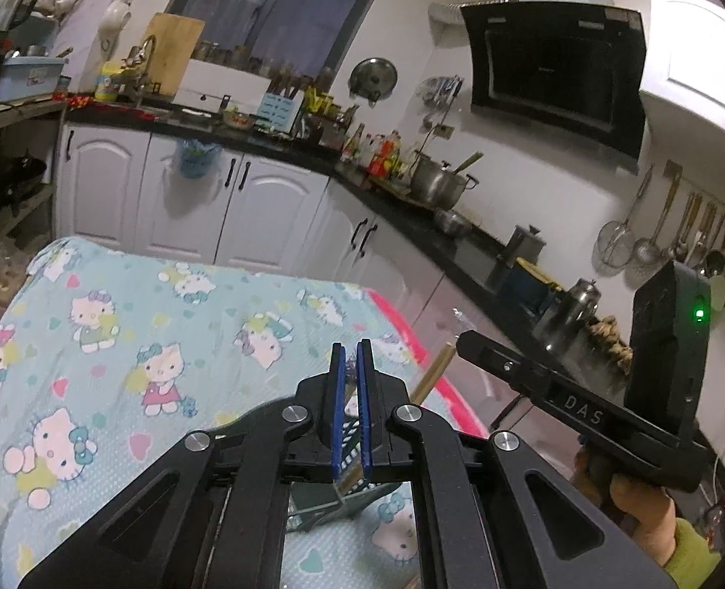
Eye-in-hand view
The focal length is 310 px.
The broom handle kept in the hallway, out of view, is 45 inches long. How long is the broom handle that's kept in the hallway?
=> The broom handle in the hallway is 45 inches long.
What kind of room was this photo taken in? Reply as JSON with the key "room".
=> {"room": "kitchen"}
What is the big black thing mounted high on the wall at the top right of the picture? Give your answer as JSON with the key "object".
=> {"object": "range hood"}
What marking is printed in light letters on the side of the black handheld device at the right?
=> The letters DAS
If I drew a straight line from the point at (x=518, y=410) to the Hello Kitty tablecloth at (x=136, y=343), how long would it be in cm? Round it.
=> 69 cm
